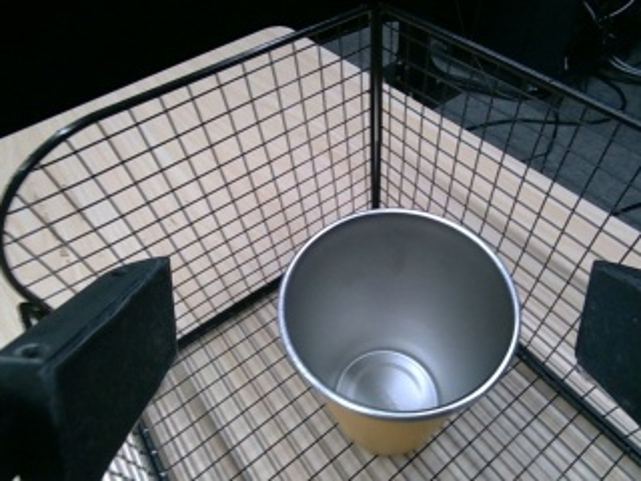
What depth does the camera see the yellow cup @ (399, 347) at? 10.0 inches
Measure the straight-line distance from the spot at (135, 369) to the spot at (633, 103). 67.6 inches
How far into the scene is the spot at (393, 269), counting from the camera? 8.1 inches
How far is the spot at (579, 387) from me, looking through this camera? 9.3 inches
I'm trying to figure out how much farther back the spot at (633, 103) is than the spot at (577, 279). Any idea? 42.6 inches
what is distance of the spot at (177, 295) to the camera 12.0 inches
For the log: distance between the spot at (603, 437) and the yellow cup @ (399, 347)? 4.5 inches
